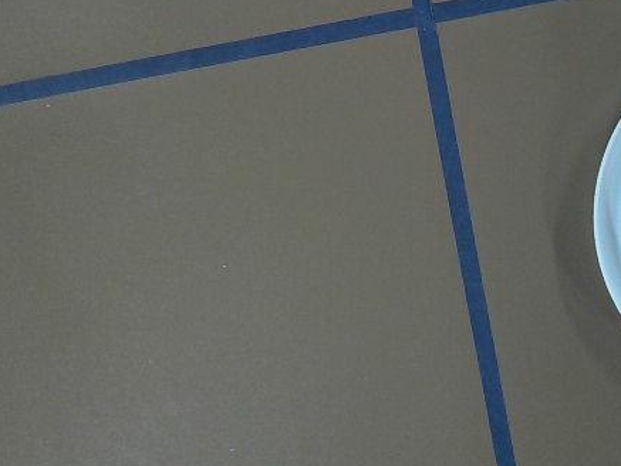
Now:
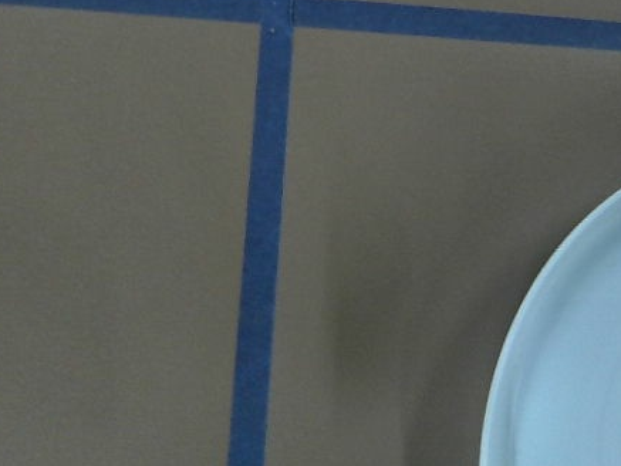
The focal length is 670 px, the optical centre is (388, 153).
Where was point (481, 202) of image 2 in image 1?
[569, 100]
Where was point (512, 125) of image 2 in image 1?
[579, 49]
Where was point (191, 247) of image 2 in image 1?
[412, 163]
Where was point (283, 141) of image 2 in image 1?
[446, 92]
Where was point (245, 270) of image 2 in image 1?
[444, 169]
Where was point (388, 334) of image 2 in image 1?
[531, 185]
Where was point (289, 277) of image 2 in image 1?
[469, 167]
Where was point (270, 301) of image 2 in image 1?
[462, 182]
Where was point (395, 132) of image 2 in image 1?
[510, 71]
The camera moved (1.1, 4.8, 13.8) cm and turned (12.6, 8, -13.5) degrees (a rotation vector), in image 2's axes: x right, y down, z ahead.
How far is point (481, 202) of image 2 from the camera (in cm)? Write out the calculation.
In image 1: (569, 100)
Lens distortion: small
Corrected for the turn = (569, 100) rotated by (-12.6, -8, 13.5) degrees = (464, 279)
Disparity in y = 279 - 202 = 77 px
Pixels from centre = 279 - 153 = 126 px
Depth = (focal length * move down - pixels from centre * move ahead) / disparity = (670 * 4.8 - 126 * 13.8) / 77 = (3216 - 1738.8) / 77 = 1477.2 / 77 = 19.2 cm
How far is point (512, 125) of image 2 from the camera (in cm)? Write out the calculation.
In image 1: (579, 49)
Lens distortion: small
Corrected for the turn = (579, 49) rotated by (-12.6, -8, 13.5) degrees = (482, 232)
Disparity in y = 232 - 125 = 107 px
Pixels from centre = 232 - 153 = 79 px
Depth = (focal length * move down - pixels from centre * move ahead) / disparity = (670 * 4.8 - 79 * 13.8) / 107 = (3216 - 1090.2) / 107 = 2125.8 / 107 = 19.9 cm
